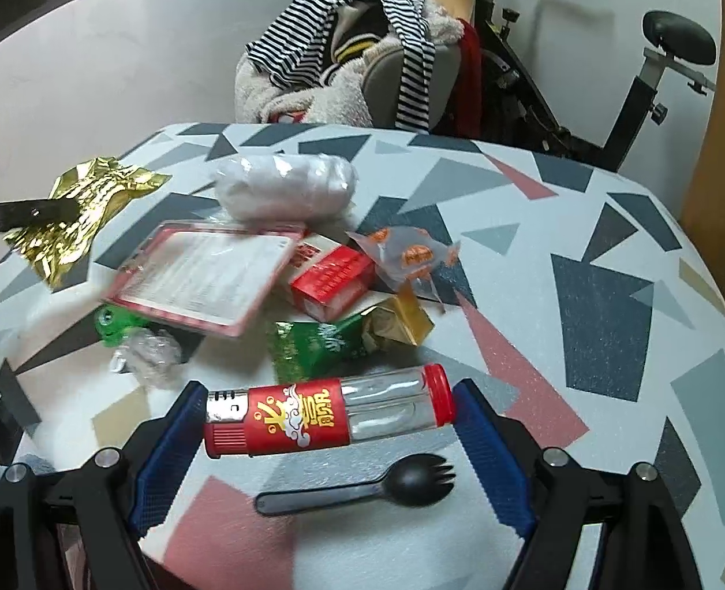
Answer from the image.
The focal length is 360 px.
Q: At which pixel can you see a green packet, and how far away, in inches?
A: (321, 346), 7.5 in
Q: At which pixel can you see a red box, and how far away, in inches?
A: (331, 278), 9.6 in
